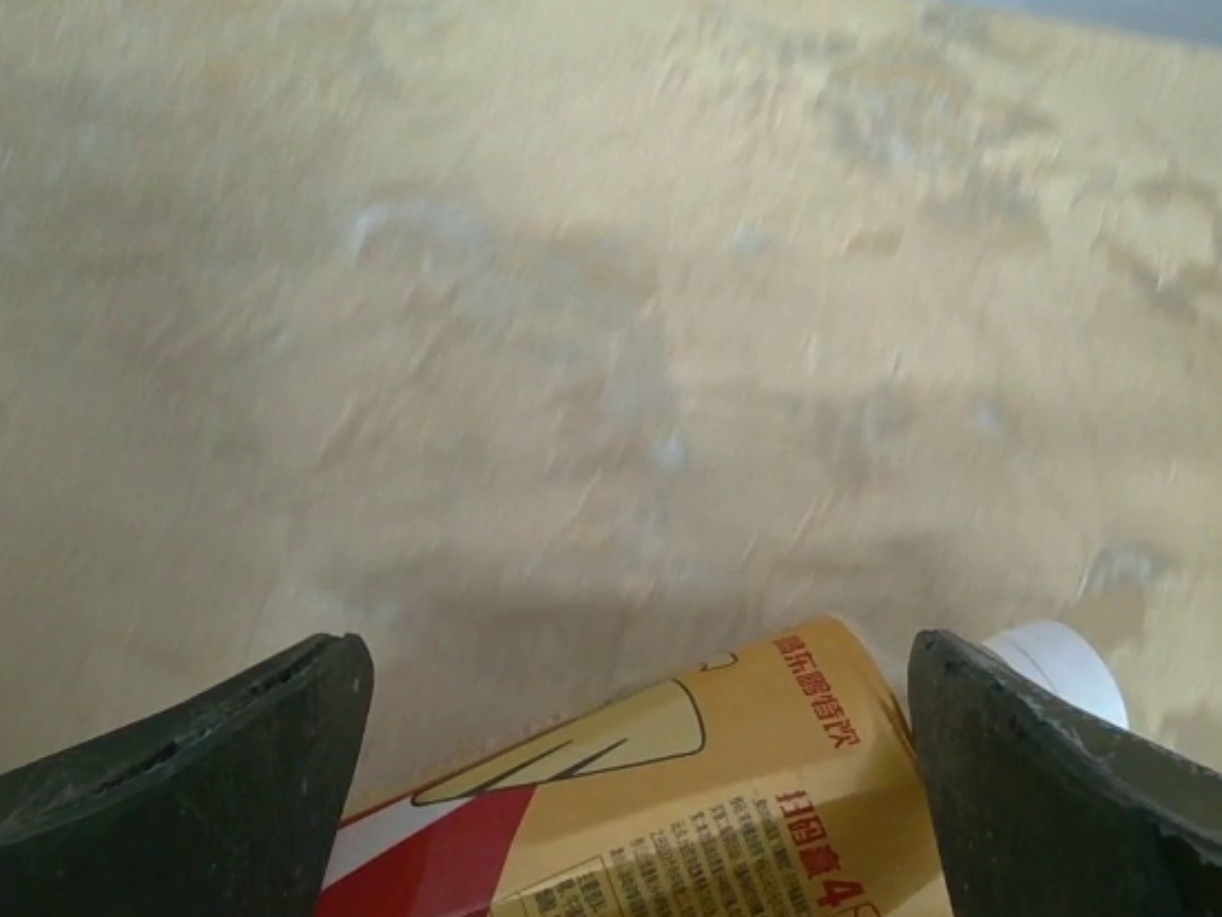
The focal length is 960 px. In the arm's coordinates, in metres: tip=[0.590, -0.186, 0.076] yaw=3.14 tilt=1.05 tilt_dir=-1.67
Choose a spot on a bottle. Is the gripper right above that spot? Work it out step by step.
Bottle: pixel (660, 840)
Going straight down, the gripper lands at: (603, 660)
Gap right in the image: about 0.002 m
Gap up in the image: about -0.027 m
Image right, in the arm's axes = (cos(yaw), sin(yaw)) = (cos(3.14), sin(3.14)) = (-1.000, 0.002)
Image up, in the arm's axes = (-sin(yaw), cos(yaw)) = (-0.002, -1.000)
Move = gap right * image right + gap up * image up = 0.002 * (-1.000, 0.002) + (-0.027) * (-0.002, -1.000) = (-0.002, 0.027) m
Target = tip + move = (0.590, -0.186) + (-0.002, 0.027) = (0.588, -0.159) m
Distance to move = sqrt((-0.002)^2 + 0.027^2) = 0.027 m
Lined up (within 0.02 m)? 0.027 >= 0.02, so no
